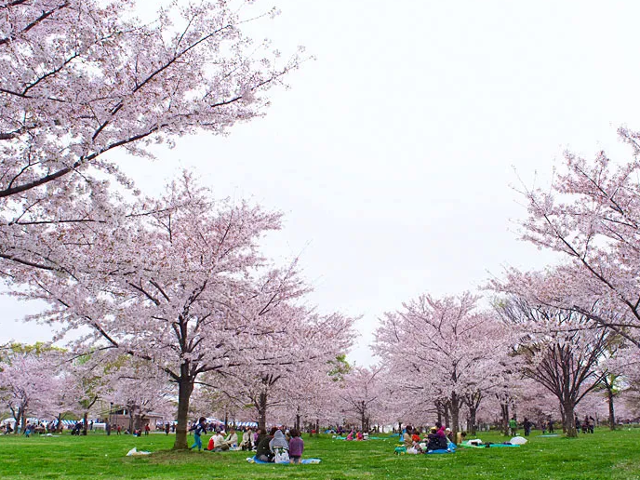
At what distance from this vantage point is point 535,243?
571 inches

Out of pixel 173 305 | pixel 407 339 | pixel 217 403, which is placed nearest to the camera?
pixel 173 305

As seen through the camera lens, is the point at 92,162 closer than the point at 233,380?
Yes

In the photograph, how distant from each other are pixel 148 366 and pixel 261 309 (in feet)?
13.2

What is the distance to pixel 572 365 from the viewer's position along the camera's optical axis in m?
30.8

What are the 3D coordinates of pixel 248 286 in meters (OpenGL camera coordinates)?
(-2.48, -1.66, -19.10)

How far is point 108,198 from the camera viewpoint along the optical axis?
7456mm

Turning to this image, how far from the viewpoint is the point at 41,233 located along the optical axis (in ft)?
23.8

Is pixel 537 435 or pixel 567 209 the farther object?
pixel 537 435

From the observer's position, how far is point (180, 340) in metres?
16.9

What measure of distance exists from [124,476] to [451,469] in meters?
7.25

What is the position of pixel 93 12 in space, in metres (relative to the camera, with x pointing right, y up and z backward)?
(-2.68, 2.71, -6.80)

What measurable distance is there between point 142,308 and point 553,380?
2420 cm

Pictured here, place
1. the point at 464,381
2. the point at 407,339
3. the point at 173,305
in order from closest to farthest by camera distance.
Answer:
the point at 173,305 < the point at 464,381 < the point at 407,339

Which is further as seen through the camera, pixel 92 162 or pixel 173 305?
pixel 173 305

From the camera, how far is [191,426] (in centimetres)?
5784

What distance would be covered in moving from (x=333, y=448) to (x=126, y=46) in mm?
18754

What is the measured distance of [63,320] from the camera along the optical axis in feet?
47.6

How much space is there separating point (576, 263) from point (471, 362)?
12.3 m

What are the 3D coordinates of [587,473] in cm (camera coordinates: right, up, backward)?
(543, -474, -1016)

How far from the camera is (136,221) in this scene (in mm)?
8176

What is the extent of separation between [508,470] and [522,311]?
24.7 meters

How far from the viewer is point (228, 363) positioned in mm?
17037
